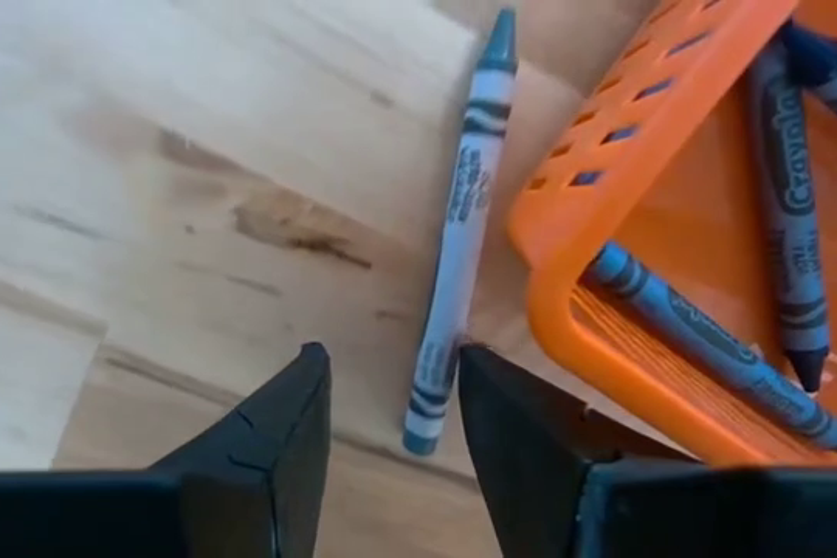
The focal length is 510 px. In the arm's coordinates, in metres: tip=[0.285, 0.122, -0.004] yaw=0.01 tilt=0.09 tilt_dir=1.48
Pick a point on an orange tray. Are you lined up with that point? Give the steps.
Orange tray: at (656, 217)
Spot straight below the gripper: (402, 352)
Error right in the picture ≈ 0.054 m
Error up in the picture ≈ 0.030 m
Picture right, in the arm's axes = (cos(yaw), sin(yaw)) = (cos(0.01), sin(0.01)) = (1.000, 0.010)
Picture up, in the arm's axes = (-sin(yaw), cos(yaw)) = (-0.010, 1.000)
Move = error right × picture right + error up × picture up = 0.054 × (1.000, 0.010) + 0.030 × (-0.010, 1.000) = (0.054, 0.031) m
Target = tip + move = (0.285, 0.122) + (0.054, 0.031) = (0.339, 0.153) m
Distance to move = √(0.054² + 0.031²) = 0.062 m
Lined up (within 0.02 m)? 0.062 ≥ 0.02, so no
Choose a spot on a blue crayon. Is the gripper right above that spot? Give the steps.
Blue crayon: at (459, 247)
Spot straight below the gripper: (402, 352)
Error right in the picture ≈ 0.010 m
Error up in the picture ≈ 0.025 m
Picture right, in the arm's axes = (cos(yaw), sin(yaw)) = (cos(0.01), sin(0.01)) = (1.000, 0.010)
Picture up, in the arm's axes = (-sin(yaw), cos(yaw)) = (-0.010, 1.000)
Move = error right × picture right + error up × picture up = 0.010 × (1.000, 0.010) + 0.025 × (-0.010, 1.000) = (0.010, 0.025) m
Target = tip + move = (0.285, 0.122) + (0.010, 0.025) = (0.295, 0.147) m
Distance to move = √(0.010² + 0.025²) = 0.027 m
Lined up (within 0.02 m)? 0.027 ≥ 0.02, so no
